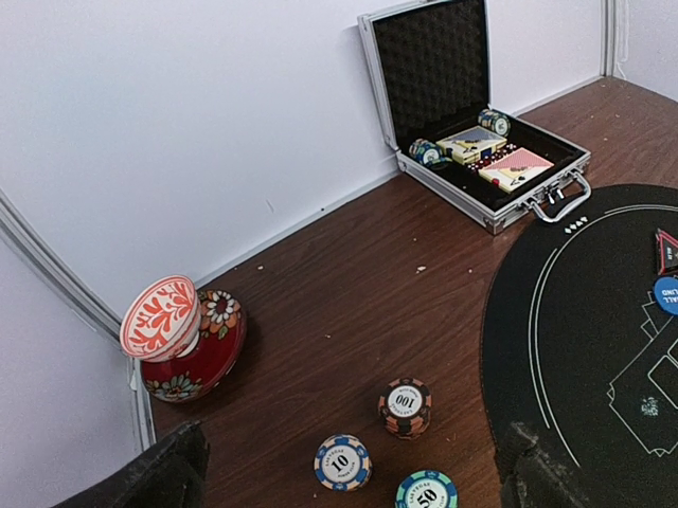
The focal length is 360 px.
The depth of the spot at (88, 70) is 11.3 inches.
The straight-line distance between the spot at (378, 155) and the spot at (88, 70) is 16.5 inches.
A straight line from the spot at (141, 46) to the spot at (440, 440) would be 19.6 inches long.
